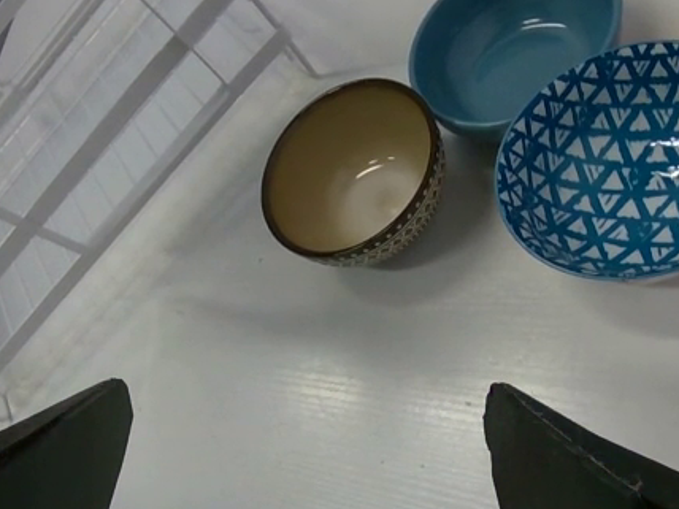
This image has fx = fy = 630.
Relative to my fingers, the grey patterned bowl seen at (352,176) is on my right.
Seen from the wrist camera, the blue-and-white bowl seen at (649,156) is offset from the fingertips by 6.6 inches right.
